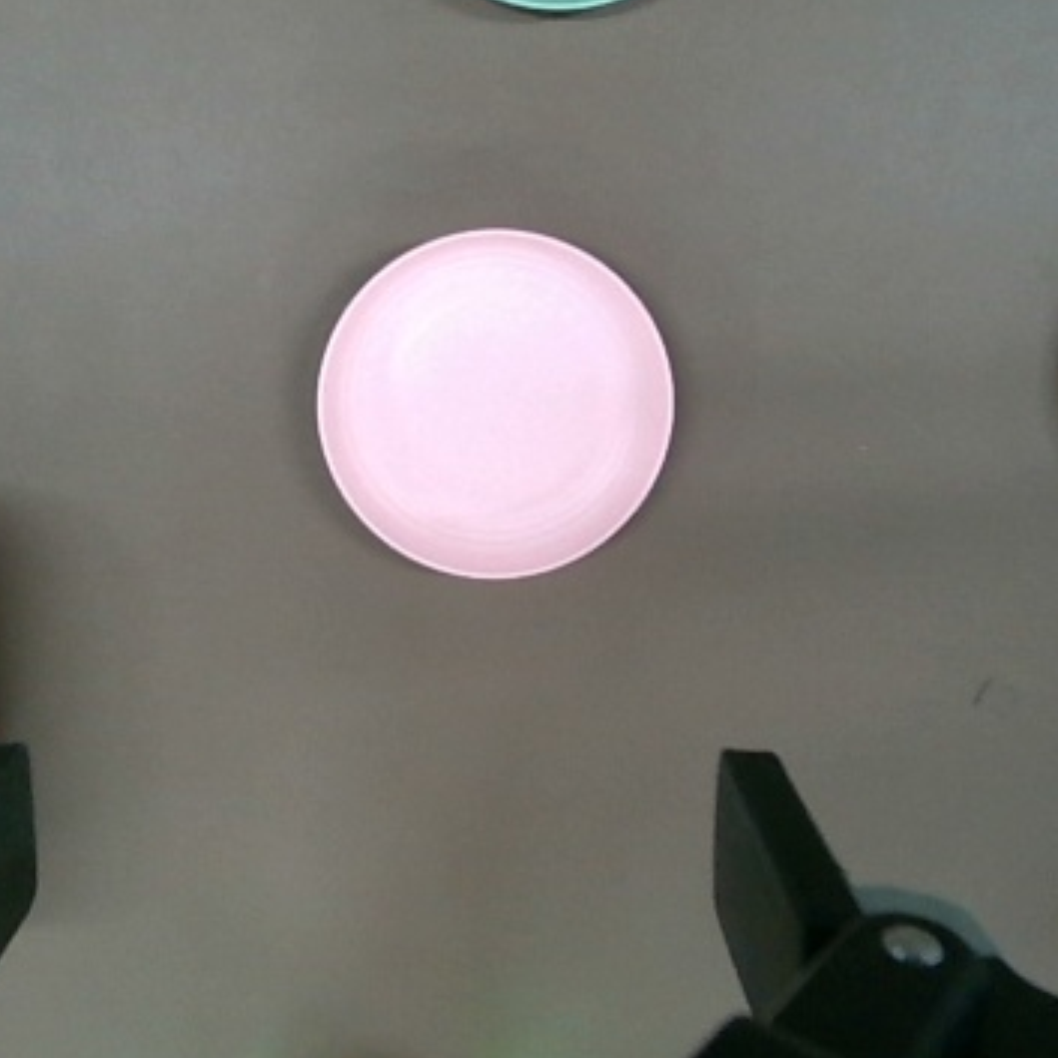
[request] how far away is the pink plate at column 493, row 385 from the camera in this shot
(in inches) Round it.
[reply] About 26in
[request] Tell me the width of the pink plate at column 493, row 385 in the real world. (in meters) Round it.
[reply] About 0.20m
